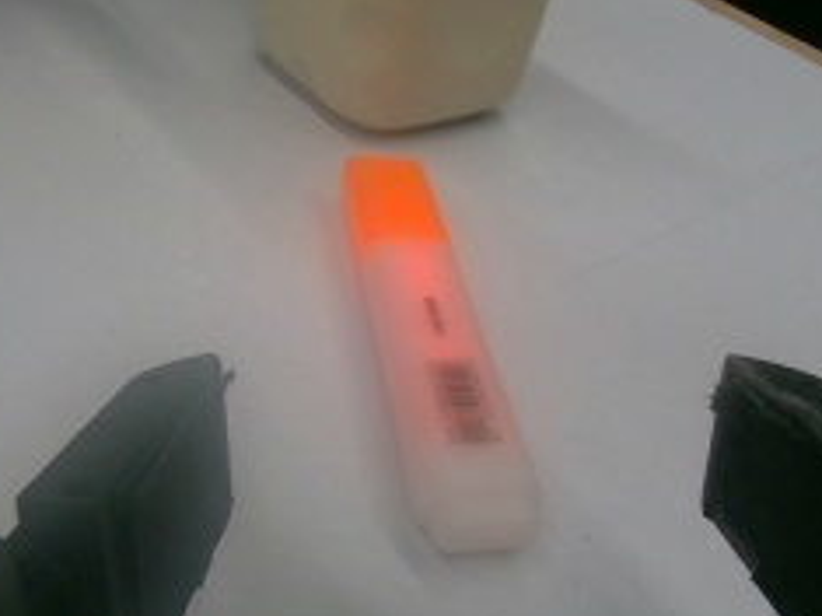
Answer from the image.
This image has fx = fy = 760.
- the orange-capped highlighter width estimate (m): 0.022
